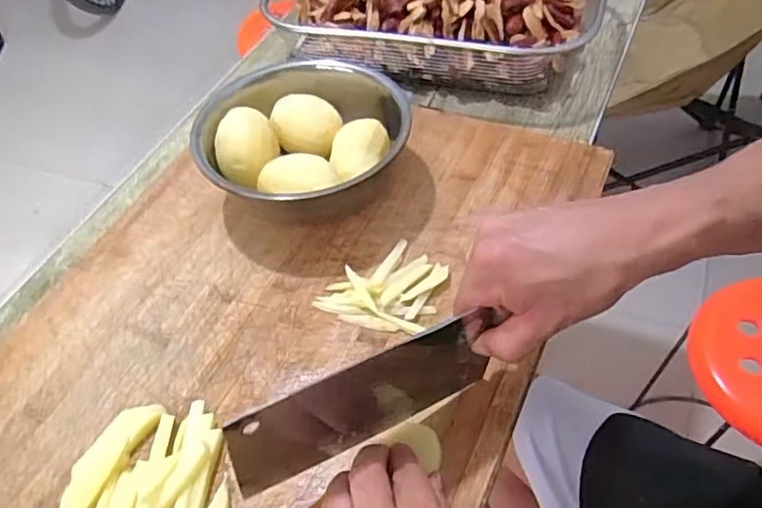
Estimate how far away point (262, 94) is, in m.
0.504
